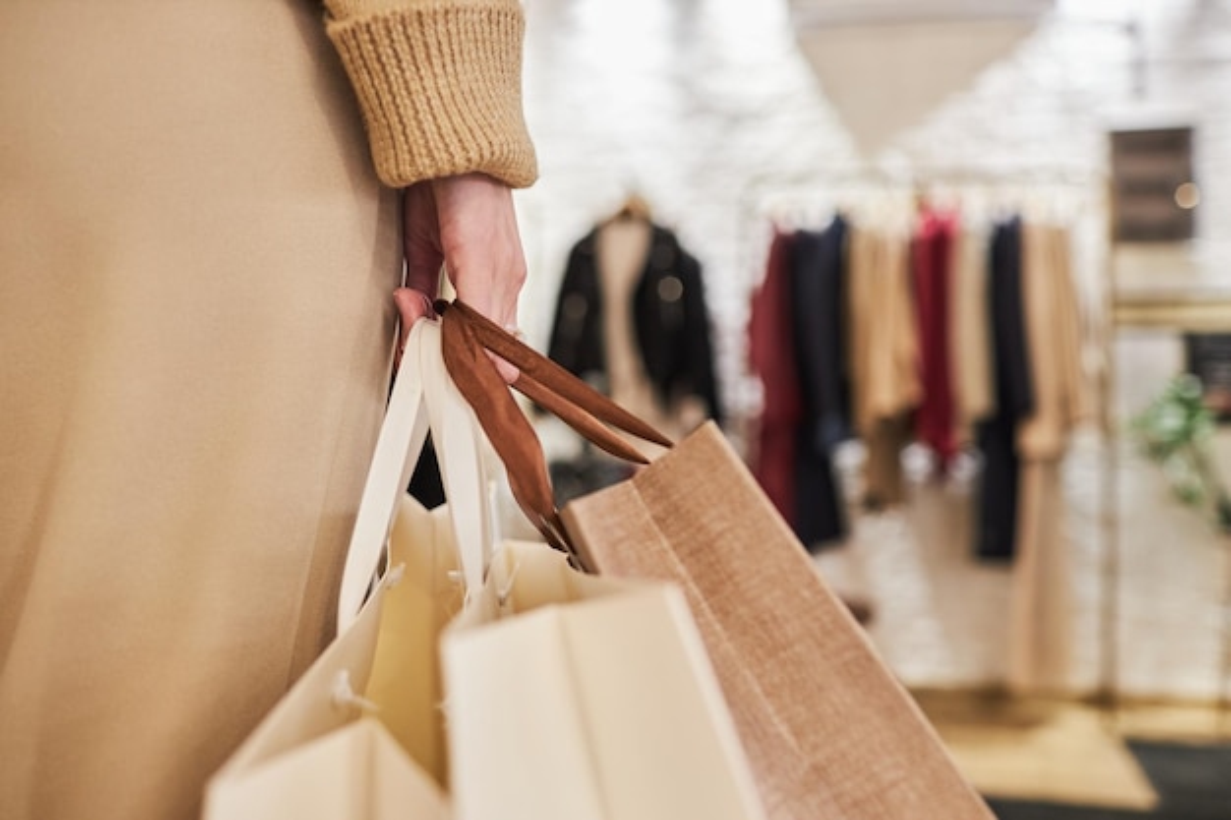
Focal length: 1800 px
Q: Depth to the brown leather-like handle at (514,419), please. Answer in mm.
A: 1011
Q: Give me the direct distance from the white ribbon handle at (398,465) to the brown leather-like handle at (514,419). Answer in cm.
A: 7.2
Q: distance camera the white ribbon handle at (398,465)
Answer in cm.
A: 102.2
